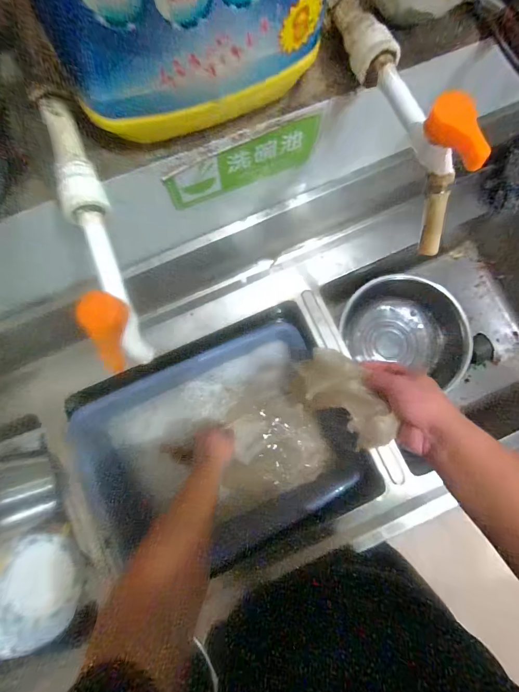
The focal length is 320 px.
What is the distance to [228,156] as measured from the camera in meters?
0.373

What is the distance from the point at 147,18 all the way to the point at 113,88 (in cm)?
6.2

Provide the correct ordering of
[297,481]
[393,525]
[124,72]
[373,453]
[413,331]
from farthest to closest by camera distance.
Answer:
1. [413,331]
2. [297,481]
3. [373,453]
4. [393,525]
5. [124,72]

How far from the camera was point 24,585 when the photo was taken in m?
0.566

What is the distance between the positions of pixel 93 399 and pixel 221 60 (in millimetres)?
566

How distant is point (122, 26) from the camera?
21.7cm

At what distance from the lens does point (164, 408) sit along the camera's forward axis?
2.298 feet

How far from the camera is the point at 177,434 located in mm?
706

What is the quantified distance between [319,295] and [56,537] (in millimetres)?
670

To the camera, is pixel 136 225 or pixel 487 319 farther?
pixel 487 319

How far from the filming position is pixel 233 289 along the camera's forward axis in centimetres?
64.1

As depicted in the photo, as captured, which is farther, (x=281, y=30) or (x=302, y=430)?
(x=302, y=430)

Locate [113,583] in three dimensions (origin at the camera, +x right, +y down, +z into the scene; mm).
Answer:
(-258, 418, 560)

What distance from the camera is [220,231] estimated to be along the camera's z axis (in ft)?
1.689

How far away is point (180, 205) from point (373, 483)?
0.579 metres

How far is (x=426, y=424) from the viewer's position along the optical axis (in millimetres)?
350

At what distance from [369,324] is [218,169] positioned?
60.6 centimetres

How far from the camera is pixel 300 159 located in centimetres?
43.0

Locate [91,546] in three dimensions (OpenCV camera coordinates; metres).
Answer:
(-0.299, 0.357, 0.565)

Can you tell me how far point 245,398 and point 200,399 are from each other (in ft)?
0.341

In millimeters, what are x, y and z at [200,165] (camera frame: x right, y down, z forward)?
(-68, -209, 367)

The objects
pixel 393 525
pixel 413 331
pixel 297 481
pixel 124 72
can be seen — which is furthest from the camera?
pixel 413 331

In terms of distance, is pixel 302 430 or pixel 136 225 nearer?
pixel 136 225
